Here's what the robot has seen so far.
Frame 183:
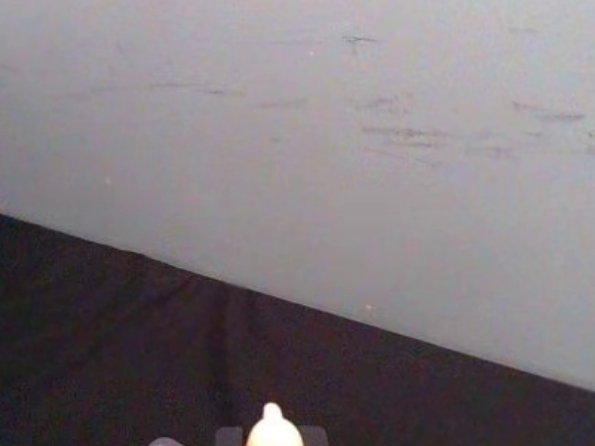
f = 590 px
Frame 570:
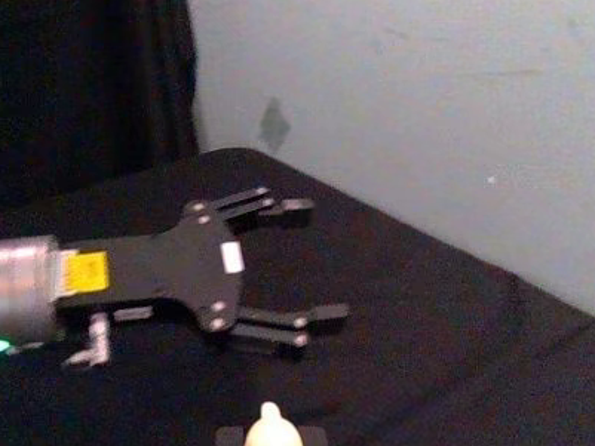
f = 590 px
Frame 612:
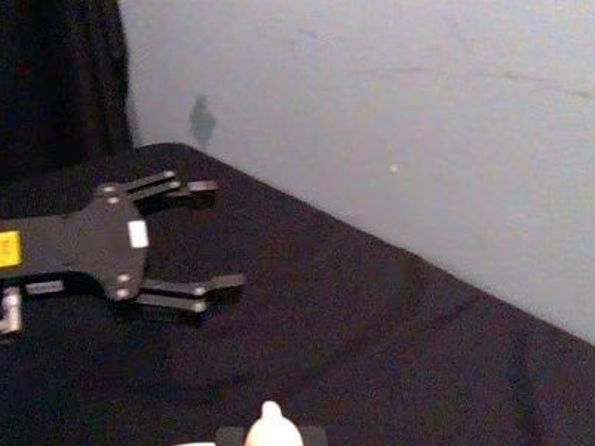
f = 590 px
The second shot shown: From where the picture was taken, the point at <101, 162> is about 92.7 cm away.
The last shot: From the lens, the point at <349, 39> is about 55.0 cm away.
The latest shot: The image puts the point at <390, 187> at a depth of 56.8 cm.
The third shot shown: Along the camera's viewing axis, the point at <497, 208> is 48.4 cm out.
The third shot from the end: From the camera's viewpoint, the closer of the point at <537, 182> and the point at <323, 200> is the point at <537, 182>.
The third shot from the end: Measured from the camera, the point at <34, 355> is 44.3 cm away.
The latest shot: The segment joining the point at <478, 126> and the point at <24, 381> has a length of 39.9 cm.
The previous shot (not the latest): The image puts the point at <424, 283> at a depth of 51.4 cm.
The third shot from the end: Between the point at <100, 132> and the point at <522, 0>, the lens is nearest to the point at <522, 0>.
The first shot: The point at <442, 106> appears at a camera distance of 39.0 cm.
